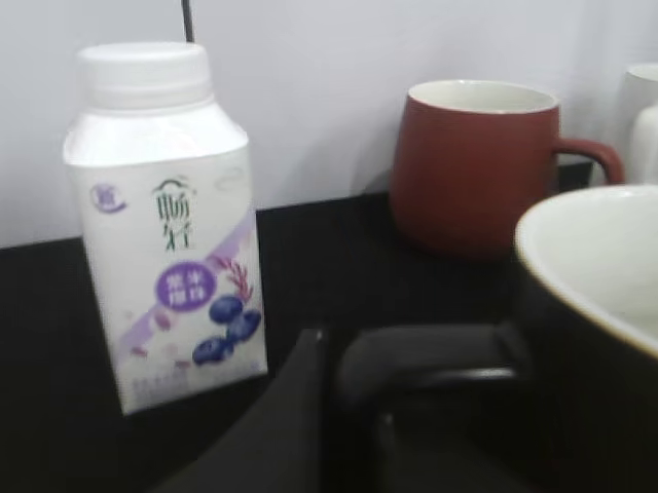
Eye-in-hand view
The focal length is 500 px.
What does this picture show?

A white drink carton with purple and blue artwork stands on a black surface near a red mug and a black cup, with a pale wall behind them.

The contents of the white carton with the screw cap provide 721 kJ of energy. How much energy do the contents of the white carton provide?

721 kJ

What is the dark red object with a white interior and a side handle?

A mug

Is the camera closer to pixel (395, 260) than to pixel (84, 439)?

No

Tell me the distance from the viewpoint to the red-brown mug at (477, 165). Measure in millimetres.

249 millimetres

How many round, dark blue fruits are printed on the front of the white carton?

There are three blue fruits printed on it.

